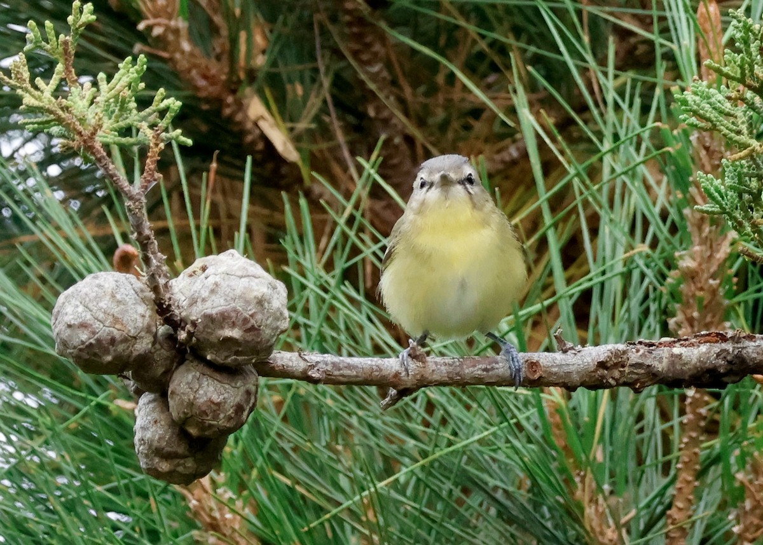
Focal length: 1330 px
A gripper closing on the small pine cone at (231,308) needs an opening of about 31 millimetres.
